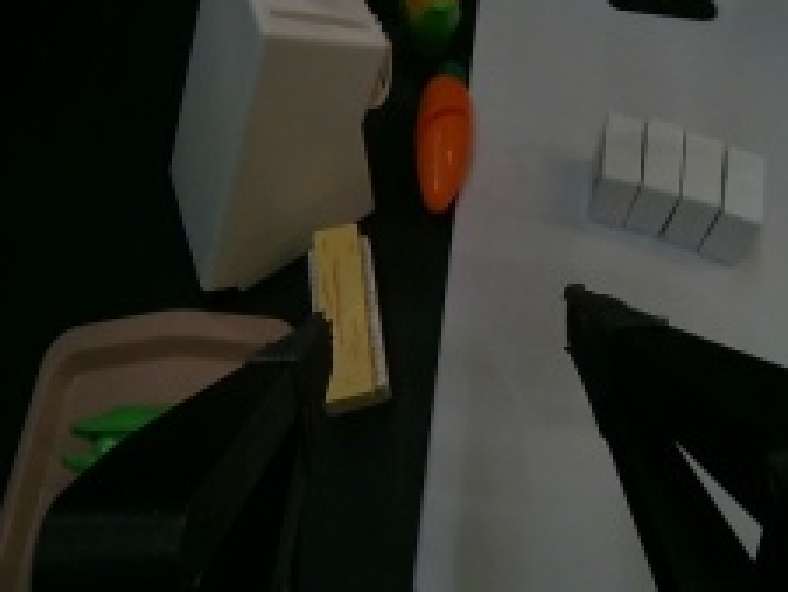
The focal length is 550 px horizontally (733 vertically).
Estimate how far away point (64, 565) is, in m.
0.068
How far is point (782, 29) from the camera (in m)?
0.393
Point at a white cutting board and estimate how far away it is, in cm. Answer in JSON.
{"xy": [607, 523], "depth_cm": 27.2}
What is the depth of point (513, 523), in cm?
27.2
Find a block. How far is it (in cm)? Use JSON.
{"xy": [271, 85], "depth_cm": 24.1}
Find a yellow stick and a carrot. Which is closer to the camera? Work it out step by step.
Yellow stick: pixel (348, 313), depth ≈ 28.2 cm
Carrot: pixel (446, 131), depth ≈ 32.8 cm
Depths: 28.2 < 32.8
Closer: yellow stick
